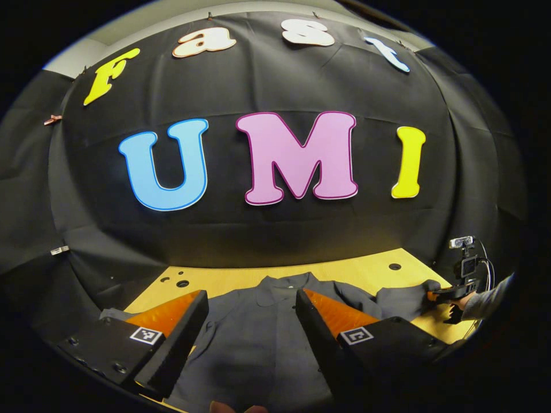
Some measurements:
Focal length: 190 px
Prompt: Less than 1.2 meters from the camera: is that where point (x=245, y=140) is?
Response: yes

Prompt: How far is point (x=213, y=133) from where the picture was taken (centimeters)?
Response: The camera is 48.8 centimeters from point (x=213, y=133).

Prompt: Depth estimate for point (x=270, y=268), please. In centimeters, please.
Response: Somewhere near 69.6 centimeters.

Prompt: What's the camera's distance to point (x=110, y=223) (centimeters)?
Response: Roughly 53.6 centimeters.

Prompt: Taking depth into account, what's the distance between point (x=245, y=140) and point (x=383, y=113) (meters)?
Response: Somewhere around 0.491 meters.

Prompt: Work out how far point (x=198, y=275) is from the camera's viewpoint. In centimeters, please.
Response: 64.2 centimeters, roughly.

